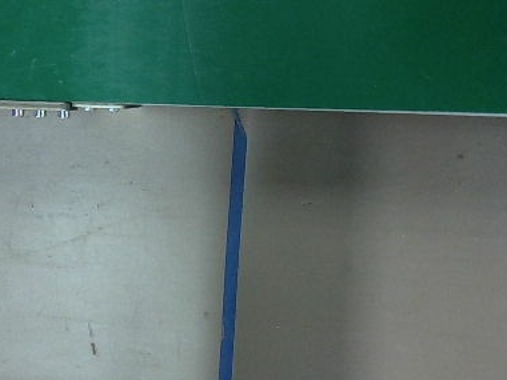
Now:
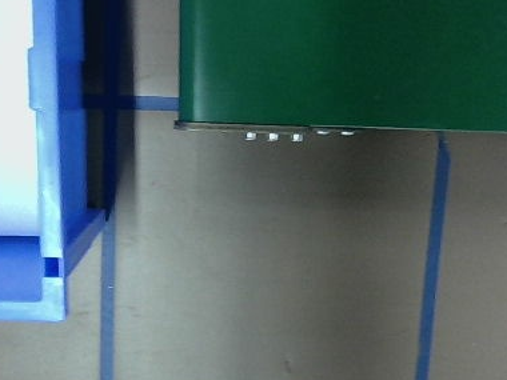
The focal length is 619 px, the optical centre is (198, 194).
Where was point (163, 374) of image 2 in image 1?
out of view
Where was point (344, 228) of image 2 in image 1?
[145, 210]
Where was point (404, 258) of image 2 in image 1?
[205, 240]
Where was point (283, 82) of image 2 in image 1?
[42, 57]
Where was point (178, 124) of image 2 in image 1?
out of view
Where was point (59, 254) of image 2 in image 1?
out of view
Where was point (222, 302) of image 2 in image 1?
[26, 283]
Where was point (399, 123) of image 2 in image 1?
[157, 99]
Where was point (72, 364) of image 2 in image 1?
out of view
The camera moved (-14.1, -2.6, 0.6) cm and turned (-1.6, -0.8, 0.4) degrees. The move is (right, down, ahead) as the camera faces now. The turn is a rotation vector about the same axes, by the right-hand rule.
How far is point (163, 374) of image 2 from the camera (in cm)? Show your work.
Match in image 1: out of view, so can't triangulate
Estimated depth ≈ 47.4 cm
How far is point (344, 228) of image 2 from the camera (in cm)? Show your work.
Match in image 1: (145, 210)
Lens distortion: small
With the camera's turn undone = (145, 210) rotated by (1.6, 0.8, -0.4) degrees = (154, 193)
Shift in x = 154 - 344 = -190 px
Pixels from centre = 154 - 198 = -44 px
Depth = (focal length · move right - pixels from centre · move ahead) / shift = (619 · (-14.1) - (-44) · 0.6) / (-190) = (-8727.9 - (-26.4)) / (-190) = -8701.5 / (-190) = 45.8 cm
